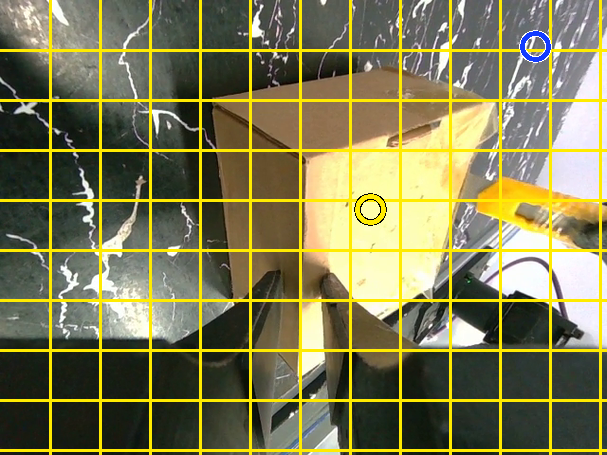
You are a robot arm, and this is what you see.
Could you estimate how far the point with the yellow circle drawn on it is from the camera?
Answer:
141 millimetres
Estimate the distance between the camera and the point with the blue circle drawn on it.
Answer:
344 millimetres
